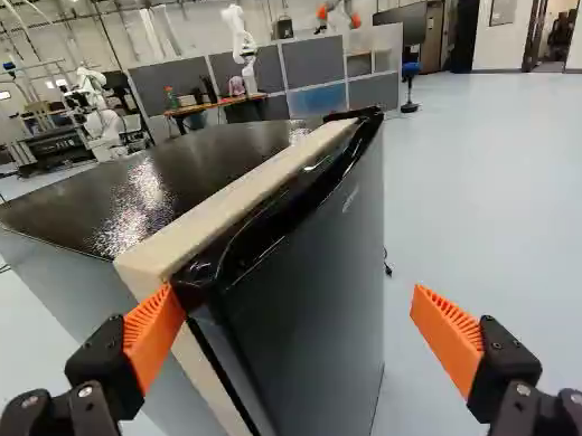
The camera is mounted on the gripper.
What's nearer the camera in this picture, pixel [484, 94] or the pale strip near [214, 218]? the pale strip near [214, 218]
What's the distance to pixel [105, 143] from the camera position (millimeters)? about 2442mm
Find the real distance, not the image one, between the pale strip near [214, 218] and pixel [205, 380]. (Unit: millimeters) about 152mm
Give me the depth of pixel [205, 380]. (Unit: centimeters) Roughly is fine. about 24cm
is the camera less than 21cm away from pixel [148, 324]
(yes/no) yes
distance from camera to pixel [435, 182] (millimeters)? about 1989mm
